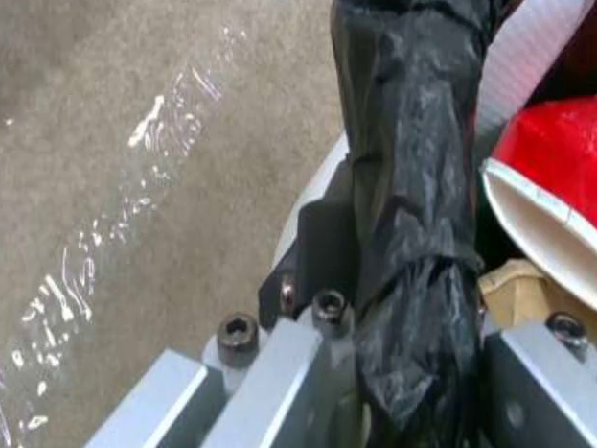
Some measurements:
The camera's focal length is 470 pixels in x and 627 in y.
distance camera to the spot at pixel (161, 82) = 45 centimeters.
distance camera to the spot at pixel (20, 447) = 35 centimeters.
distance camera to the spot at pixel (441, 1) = 9 centimeters.
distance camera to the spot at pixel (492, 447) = 9 centimeters.
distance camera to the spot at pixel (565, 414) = 7 centimeters.
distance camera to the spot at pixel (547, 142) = 18 centimeters.
